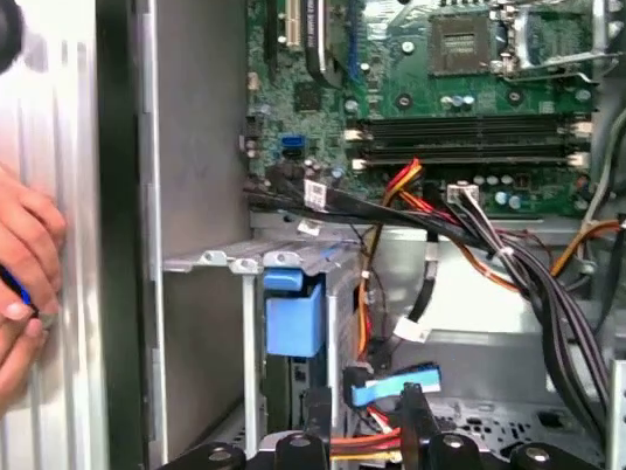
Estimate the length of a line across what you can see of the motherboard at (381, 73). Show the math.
Actual span ~ 23.7 cm
Opposite edges: (249, 73), (592, 73)
Apparent span = 592 - 249 = 343 px
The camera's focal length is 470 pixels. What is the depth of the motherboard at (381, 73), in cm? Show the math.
Distance from the camera = focal length * actual span / apparent span = 470 * 23.7 / 343 = 32.5 cm
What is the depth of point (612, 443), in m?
0.180
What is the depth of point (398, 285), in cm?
35.5
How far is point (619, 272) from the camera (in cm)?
24.2
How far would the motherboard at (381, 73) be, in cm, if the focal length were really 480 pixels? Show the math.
Distance from the camera = focal length * actual span / apparent span = 480 * 23.7 / 343 = 33.2 cm
